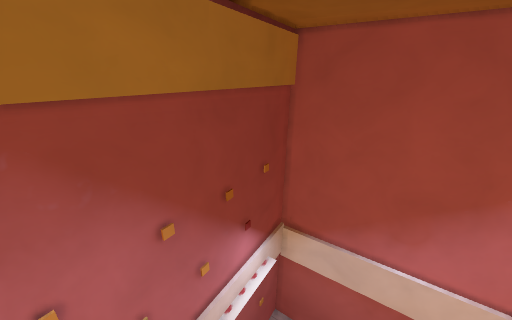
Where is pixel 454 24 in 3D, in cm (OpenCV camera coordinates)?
(104.3, -71.2, 114.1)

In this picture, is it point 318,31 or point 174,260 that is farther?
point 318,31

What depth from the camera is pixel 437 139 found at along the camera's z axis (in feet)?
4.340

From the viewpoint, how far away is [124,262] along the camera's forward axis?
837 millimetres

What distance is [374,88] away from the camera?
4.663ft

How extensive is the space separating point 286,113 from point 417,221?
1.221 m

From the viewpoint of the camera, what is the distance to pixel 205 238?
1226 millimetres

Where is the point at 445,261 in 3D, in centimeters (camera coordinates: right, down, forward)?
(130.7, 70.0, 149.8)

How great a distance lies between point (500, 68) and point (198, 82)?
149.5 centimetres

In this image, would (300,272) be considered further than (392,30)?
Yes

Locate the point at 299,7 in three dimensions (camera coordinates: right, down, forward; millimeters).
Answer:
(217, -760, 1082)

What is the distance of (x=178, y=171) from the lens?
963mm

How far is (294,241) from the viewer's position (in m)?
2.095

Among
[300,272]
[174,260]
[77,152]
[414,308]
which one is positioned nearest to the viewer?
[77,152]

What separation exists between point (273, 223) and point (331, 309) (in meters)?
1.099

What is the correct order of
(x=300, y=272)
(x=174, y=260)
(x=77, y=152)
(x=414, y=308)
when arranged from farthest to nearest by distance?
1. (x=300, y=272)
2. (x=414, y=308)
3. (x=174, y=260)
4. (x=77, y=152)

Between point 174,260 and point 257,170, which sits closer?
point 174,260

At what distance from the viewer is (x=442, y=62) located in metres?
1.209

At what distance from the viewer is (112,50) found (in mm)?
607

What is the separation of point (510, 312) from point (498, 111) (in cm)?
129.5

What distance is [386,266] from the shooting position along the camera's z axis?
5.594 ft

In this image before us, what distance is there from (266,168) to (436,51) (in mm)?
1208

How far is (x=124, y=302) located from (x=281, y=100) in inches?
57.89
